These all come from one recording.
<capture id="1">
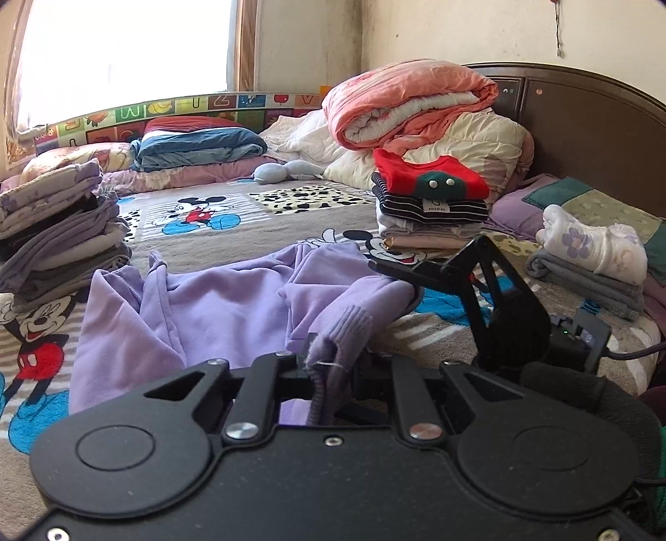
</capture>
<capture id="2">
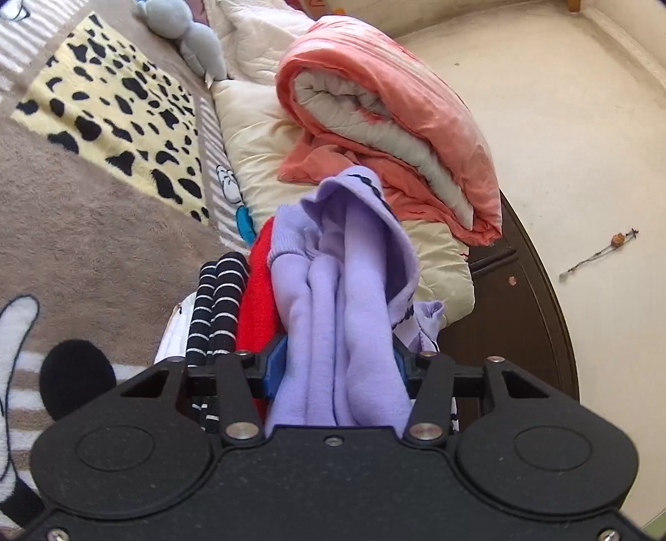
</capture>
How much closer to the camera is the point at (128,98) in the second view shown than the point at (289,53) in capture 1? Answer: 124.5 cm
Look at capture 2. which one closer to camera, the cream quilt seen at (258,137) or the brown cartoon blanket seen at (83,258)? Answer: the brown cartoon blanket
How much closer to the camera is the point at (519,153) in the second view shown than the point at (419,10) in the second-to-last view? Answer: 27.8 cm
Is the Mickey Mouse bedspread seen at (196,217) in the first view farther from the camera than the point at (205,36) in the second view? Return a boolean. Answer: true
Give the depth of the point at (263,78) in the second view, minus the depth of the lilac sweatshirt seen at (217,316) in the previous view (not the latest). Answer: 30.7 cm
